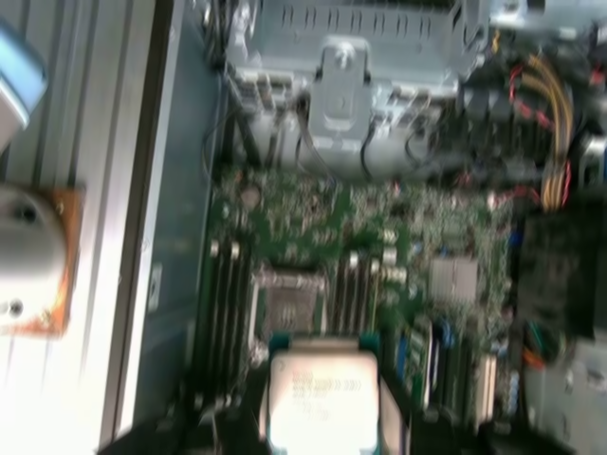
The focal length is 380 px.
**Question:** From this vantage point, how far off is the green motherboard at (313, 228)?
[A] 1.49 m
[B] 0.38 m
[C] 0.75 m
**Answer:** [B]

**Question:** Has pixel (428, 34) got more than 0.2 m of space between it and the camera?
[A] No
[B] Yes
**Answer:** [B]

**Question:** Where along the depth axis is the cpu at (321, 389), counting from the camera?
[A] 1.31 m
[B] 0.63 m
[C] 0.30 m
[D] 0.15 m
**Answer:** [D]

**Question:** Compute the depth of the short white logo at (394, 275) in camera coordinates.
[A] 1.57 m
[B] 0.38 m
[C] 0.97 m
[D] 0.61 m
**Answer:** [B]

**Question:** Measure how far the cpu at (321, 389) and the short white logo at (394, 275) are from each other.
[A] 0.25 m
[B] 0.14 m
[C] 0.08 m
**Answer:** [A]

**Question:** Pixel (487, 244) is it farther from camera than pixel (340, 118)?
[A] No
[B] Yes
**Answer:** [B]

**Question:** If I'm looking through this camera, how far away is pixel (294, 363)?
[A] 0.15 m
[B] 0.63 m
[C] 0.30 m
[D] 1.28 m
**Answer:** [A]

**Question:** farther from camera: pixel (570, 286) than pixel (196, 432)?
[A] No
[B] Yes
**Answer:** [B]

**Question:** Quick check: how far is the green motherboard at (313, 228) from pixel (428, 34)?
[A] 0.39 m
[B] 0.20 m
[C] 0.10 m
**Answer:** [B]

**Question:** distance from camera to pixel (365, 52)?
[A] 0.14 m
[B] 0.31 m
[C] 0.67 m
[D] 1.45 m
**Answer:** [B]

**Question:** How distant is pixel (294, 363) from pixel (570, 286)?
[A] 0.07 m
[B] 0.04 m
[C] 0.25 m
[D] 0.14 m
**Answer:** [C]

